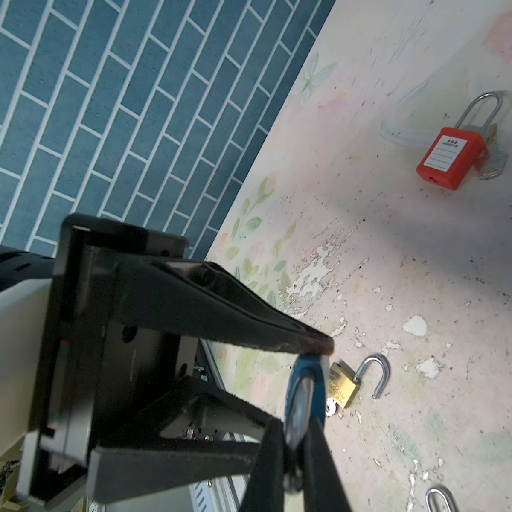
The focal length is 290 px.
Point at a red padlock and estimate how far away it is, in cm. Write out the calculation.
Position in the image: (458, 148)
Opposite edges: (450, 127), (483, 153)
Size in pixels = sqrt((483 - 450)**2 + (153 - 127)**2) = 42 px
Real size ~ 3.7 cm
Depth = focal length * real size / size in pixels = 290 * 3.7 / 42 = 25.5 cm
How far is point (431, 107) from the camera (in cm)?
32.4
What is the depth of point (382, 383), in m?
0.266
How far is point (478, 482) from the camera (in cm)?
20.0
